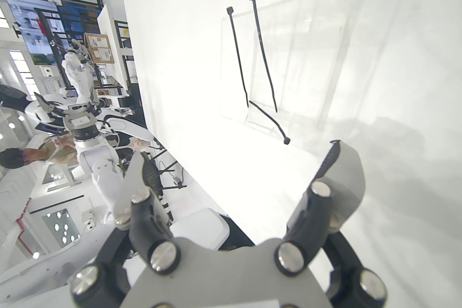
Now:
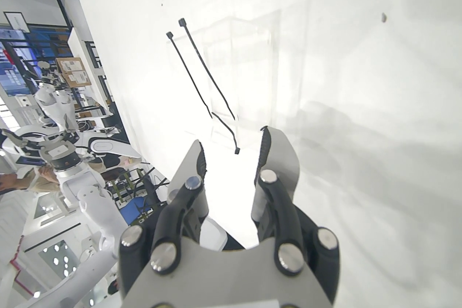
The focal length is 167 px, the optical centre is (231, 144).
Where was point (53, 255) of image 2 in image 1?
[55, 221]
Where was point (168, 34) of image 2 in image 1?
[228, 9]
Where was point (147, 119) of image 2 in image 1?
[170, 102]
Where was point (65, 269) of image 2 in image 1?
[64, 236]
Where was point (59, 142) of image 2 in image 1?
[83, 113]
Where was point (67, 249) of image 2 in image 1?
[68, 218]
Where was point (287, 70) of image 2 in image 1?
[356, 61]
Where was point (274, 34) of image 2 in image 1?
[349, 21]
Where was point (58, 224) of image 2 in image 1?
[63, 193]
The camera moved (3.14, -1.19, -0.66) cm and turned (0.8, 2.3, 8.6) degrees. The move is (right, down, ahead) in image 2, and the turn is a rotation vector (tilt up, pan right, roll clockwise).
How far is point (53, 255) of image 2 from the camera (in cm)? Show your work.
Same point in image 1: (55, 221)
Lens distortion: too large to triangulate
Estimated depth ≈ 376.6 cm
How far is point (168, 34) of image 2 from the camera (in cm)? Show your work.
Same point in image 1: (228, 9)
Lens distortion: small
Corrected for the turn = (228, 9) rotated by (-0.8, -2.3, -8.6) degrees = (202, 15)
Shift in x = 202 - 168 = 34 px
Pixels from centre = 202 - 231 = -29 px
Depth = (focal length · move right - pixels from centre · move ahead) / shift = (167 · 3.14 - (-29) · (-0.66)) / 34 = (524.38 - 19.14) / 34 = 505.24 / 34 = 14.9 cm
